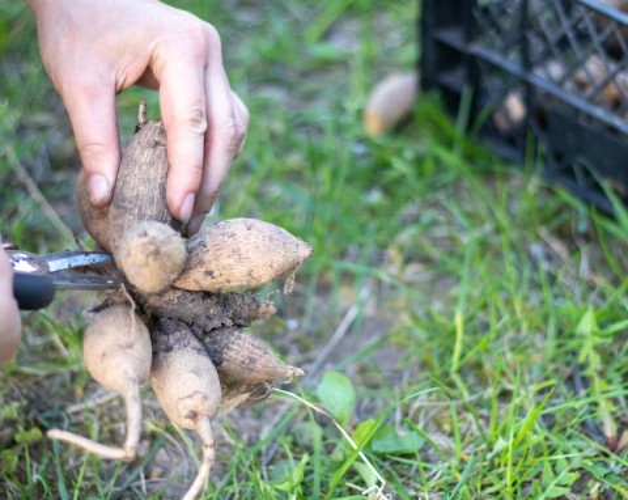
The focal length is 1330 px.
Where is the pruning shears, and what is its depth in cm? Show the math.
Pixel: (55, 275)
Edges: (13, 279), (123, 279)
Span in pixels = 123 - 13 = 110 px
Actual span ~ 6.1 cm
Distance = focal length * actual span / span in pixels = 1330 * 6.1 / 110 = 73.8 cm
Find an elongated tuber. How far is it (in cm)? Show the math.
Pixel: (117, 372)
Edges: (109, 457), (122, 304)
Span in pixels = sqrt((122 - 109)**2 + (457 - 304)**2) = 154 px
Actual span ~ 8.5 cm
Distance = focal length * actual span / span in pixels = 1330 * 8.5 / 154 = 73.4 cm
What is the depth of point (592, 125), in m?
1.034
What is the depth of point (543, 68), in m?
1.050
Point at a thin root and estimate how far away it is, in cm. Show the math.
Pixel: (92, 445)
Edges: (47, 432), (132, 458)
Span in pixels = sqrt((132 - 47)**2 + (458 - 432)**2) = 89 px
Actual span ~ 4.7 cm
Distance = focal length * actual span / span in pixels = 1330 * 4.7 / 89 = 70.2 cm
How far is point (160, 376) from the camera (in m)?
0.752
